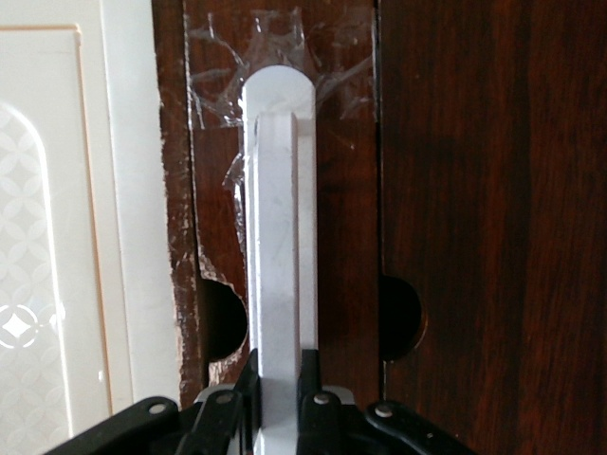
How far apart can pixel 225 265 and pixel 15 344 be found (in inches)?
4.88

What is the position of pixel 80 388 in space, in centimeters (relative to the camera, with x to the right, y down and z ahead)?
(-11.9, 8.2, 19.2)

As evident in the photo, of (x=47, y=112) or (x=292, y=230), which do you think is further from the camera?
(x=47, y=112)

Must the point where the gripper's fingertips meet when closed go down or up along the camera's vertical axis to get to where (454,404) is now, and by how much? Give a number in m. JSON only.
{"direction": "down", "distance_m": 0.032}

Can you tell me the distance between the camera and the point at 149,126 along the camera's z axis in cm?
17.5

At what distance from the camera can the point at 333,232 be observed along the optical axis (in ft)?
0.550

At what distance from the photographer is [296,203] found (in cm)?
13.5

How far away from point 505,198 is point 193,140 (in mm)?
144

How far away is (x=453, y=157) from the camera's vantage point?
166 mm

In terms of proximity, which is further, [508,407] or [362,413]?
[508,407]

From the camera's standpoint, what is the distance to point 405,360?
0.178m

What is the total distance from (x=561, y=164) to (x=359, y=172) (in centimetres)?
9.3

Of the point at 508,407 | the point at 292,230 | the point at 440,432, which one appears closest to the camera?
the point at 440,432

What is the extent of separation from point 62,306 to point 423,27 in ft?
0.719

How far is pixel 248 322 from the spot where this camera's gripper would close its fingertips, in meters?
0.023

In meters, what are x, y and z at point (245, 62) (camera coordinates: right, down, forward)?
(-0.026, -0.073, 0.157)

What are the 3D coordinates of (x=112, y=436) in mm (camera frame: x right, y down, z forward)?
(-50, 53, 94)

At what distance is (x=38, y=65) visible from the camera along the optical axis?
6.85 inches

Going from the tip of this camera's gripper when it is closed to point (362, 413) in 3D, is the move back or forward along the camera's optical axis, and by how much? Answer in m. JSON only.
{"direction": "back", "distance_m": 0.049}

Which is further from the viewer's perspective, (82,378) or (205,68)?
(82,378)

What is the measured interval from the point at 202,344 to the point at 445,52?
17.3cm

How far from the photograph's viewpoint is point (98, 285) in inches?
7.32

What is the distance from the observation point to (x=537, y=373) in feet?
0.590

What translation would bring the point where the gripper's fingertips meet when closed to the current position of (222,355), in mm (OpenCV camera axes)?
(-29, 8, 15)

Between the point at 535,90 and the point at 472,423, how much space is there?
161mm

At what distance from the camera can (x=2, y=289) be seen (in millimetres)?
188

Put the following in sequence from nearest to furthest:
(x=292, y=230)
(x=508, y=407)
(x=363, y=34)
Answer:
(x=292, y=230)
(x=363, y=34)
(x=508, y=407)
